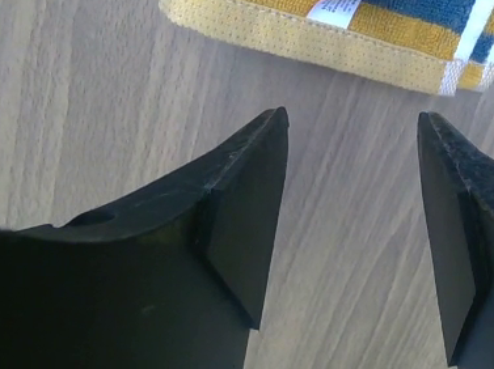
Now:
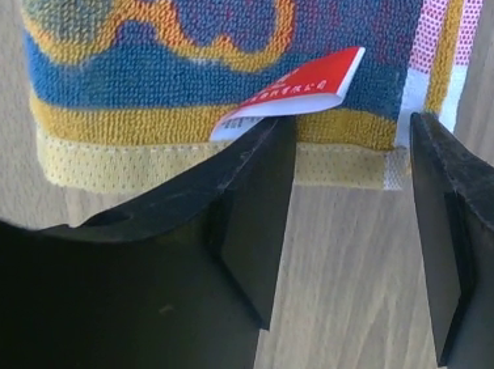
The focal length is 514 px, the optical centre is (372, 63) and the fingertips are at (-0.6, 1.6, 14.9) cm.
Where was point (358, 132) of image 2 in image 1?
[426, 40]
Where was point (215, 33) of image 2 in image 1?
out of view
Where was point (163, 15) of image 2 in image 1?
out of view
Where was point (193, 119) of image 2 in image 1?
out of view
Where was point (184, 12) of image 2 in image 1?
out of view
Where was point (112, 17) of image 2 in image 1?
out of view
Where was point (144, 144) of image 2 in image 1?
[256, 3]
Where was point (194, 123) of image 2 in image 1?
out of view
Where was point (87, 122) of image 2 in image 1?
out of view
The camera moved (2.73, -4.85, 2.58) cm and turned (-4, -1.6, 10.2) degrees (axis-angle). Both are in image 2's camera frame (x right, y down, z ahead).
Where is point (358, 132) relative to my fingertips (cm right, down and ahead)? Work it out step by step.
Match in image 1: (426, 40)
Lens distortion: small
With the camera's turn undone = (426, 40) rotated by (4, 1.6, -10.2) degrees = (433, -7)
Shift in y = -7 - 132 = -139 px
Pixels from centre = -7 - 63 = -70 px
Depth = (focal length * move down - pixels from centre * move ahead) / shift = (514 * (-4.85) - (-70) * 2.58) / (-139) = (-2492.9 - (-180.6)) / (-139) = -2312.3 / (-139) = 16.6 cm
Right of the camera = (x - centre x) * depth / focal length = (358 - 372) * 16.6 / 514 = -0.5 cm
Down from the camera = (y - centre y) * depth / focal length = (132 - 63) * 16.6 / 514 = 2.2 cm
Offset = (right, down, depth) - fingertips = (-0.5, 2.2, 16.6) - (-0.6, 1.6, 14.9) = (0.1, 0.6, 1.7) cm
Would closing now pinch that exact spot? maybe
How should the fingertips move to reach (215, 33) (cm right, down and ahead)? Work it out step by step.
Match in image 1: out of view, so can't triangulate
Estimated depth ~ 14.6 cm
Right of the camera = (x - centre x) * depth / focal length = (215 - 372) * 14.6 / 514 = -4.5 cm
Down from the camera = (y - centre y) * depth / focal length = (33 - 63) * 14.6 / 514 = -0.9 cm
Offset = (right, down, depth) - fingertips = (-4.5, -0.9, 14.6) - (-0.6, 1.6, 14.9) = (-3.9, -2.5, -0.3) cm
Would closing now pinch that exact spot? no
